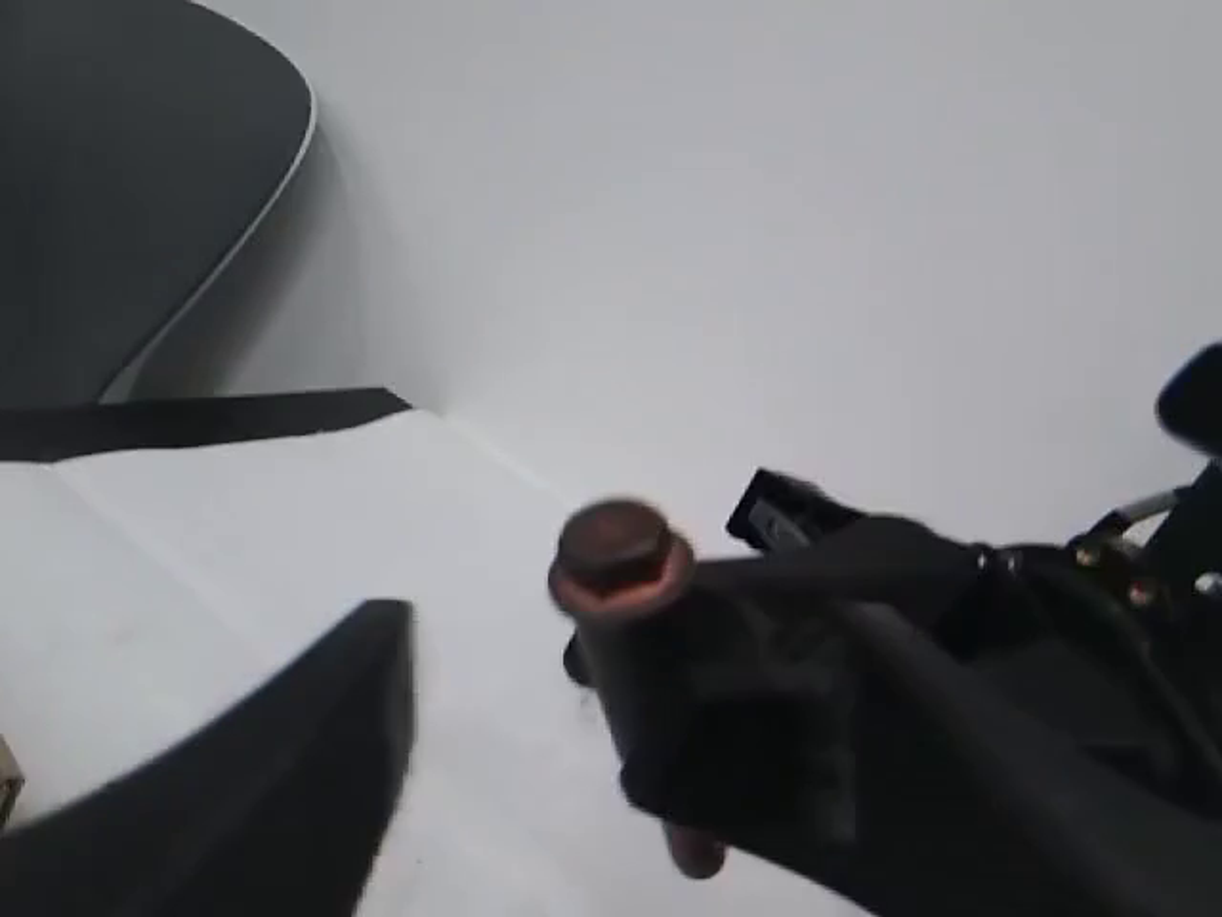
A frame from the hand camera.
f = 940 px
| breadth of the bolt at (617, 543) | 1.7 centimetres |
